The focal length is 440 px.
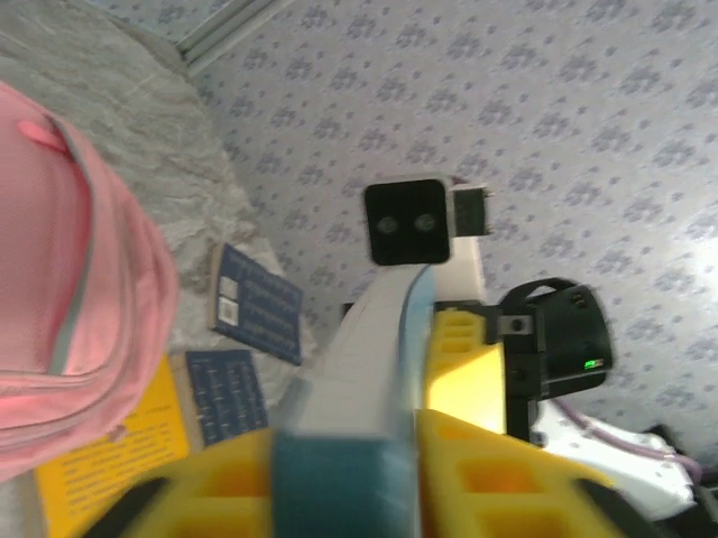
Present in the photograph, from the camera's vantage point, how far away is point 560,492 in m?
0.060

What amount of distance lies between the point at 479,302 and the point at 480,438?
146 mm

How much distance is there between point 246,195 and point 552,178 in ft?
1.658

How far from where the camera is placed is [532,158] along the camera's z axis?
69.0 centimetres

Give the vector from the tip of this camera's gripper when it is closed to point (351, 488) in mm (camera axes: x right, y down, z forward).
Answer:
(-3, -6, -35)

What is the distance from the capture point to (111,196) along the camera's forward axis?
36.3cm

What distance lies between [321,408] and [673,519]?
0.460 metres

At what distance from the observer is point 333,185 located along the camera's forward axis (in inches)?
31.08

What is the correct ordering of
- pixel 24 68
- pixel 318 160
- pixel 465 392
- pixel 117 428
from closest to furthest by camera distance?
pixel 465 392 < pixel 117 428 < pixel 24 68 < pixel 318 160

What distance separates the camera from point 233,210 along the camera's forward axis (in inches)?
27.82

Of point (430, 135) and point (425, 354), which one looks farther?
point (430, 135)

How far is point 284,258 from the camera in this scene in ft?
2.748

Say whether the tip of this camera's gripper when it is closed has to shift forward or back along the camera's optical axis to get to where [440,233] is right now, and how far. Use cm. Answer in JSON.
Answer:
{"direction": "forward", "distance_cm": 11.4}

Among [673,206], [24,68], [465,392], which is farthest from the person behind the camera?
[673,206]

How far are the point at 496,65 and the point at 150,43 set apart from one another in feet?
1.789

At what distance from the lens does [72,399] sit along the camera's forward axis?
27.6cm

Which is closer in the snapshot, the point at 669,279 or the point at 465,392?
the point at 465,392

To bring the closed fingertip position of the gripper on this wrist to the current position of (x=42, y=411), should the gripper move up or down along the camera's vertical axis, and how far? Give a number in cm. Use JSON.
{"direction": "down", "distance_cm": 5.0}

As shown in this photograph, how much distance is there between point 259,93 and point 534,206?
1.715 ft

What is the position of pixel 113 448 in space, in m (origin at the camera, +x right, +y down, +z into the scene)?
(-0.210, 0.151, 0.366)

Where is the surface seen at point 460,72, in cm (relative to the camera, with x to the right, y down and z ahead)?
(15.3, -31.5, 69.8)

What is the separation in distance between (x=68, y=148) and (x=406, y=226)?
0.281 meters

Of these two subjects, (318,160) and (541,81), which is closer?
(541,81)

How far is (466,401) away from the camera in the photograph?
140 millimetres

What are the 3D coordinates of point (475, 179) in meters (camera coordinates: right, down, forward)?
(0.181, -0.147, 0.719)

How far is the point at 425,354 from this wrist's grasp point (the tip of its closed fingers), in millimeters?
58

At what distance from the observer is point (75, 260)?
29.4 cm
